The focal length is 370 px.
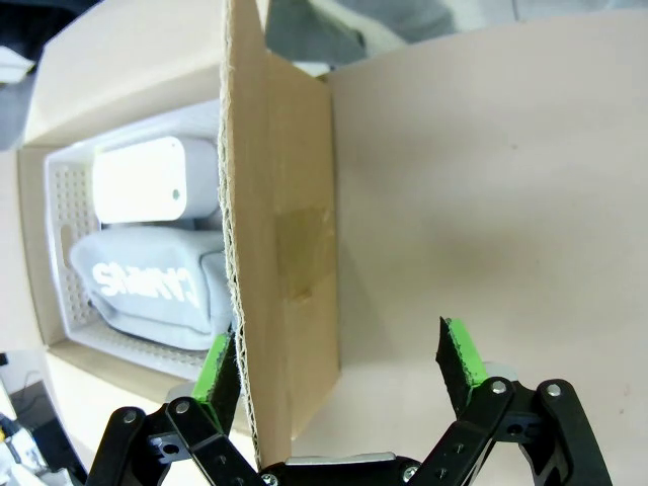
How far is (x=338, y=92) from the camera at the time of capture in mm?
275

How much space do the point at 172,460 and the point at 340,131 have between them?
25.2 cm

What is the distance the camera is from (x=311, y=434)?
341 mm

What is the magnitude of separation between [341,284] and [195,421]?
8.41 inches

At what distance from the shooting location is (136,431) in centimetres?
8.5

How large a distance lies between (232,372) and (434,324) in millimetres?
177

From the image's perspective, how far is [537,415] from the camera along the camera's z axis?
0.279 ft

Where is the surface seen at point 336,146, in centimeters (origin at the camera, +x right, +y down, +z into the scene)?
(1.4, -8.5, 28.2)

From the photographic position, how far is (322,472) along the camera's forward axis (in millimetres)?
82

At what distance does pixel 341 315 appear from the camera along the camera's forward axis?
300mm

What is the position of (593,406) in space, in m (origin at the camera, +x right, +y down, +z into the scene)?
(0.205, 0.113, 0.202)

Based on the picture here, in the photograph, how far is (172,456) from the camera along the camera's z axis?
9.3cm

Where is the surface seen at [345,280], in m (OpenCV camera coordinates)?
(0.022, 0.021, 0.293)

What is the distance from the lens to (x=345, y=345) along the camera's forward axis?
0.302 metres

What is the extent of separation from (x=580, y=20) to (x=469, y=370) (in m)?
0.256

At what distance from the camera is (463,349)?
117 mm

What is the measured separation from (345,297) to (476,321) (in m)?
0.105
